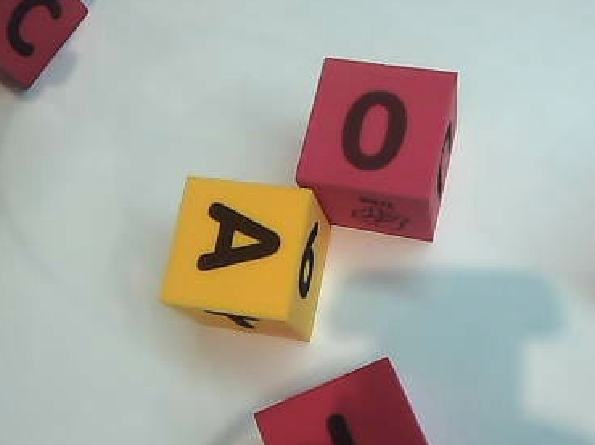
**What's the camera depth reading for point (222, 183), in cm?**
about 27.6 centimeters

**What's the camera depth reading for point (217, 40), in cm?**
about 35.7 centimeters

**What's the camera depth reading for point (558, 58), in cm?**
about 32.0 centimeters

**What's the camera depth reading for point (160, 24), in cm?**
about 36.6 centimeters

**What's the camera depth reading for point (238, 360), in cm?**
about 30.5 centimeters

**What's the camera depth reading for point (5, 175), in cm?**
about 35.7 centimeters

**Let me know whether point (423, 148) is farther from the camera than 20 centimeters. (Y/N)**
Y

